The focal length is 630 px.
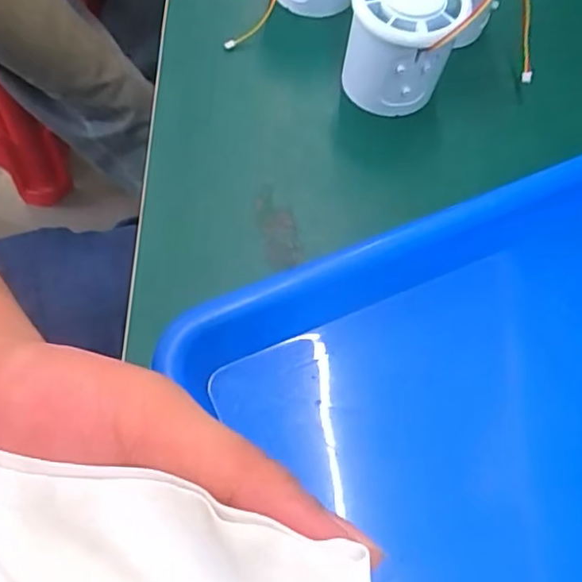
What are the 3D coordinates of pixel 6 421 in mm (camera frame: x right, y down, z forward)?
(-72, 33, 154)

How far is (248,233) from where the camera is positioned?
31.9cm

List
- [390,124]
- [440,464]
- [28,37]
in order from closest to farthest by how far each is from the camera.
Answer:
[440,464], [390,124], [28,37]

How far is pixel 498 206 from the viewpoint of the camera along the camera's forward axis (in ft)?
0.982

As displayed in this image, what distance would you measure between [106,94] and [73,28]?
0.086 m

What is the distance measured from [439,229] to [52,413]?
0.197m

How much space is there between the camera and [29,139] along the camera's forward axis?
101.0cm

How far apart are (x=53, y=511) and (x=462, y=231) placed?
213 mm

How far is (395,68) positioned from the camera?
32.6cm

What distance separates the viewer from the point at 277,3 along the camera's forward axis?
1.258 feet

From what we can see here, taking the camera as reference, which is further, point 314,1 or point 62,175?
point 62,175

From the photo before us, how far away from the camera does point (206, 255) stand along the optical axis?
0.316 m

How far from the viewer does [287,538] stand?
0.139 m

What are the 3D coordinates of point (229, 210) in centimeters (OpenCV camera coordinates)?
(-3.2, -4.1, 32.5)

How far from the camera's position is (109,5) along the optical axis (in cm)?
92.0

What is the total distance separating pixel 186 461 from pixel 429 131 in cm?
27.2

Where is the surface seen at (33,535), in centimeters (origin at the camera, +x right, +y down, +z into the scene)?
(-6.5, 6.2, 15.5)

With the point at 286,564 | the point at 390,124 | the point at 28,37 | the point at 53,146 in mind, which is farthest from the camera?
the point at 53,146

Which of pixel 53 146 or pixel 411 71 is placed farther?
pixel 53 146

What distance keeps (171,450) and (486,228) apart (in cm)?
19.8

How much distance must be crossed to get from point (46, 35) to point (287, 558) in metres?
0.777

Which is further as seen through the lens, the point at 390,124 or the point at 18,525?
the point at 390,124

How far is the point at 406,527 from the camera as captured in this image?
0.260 meters
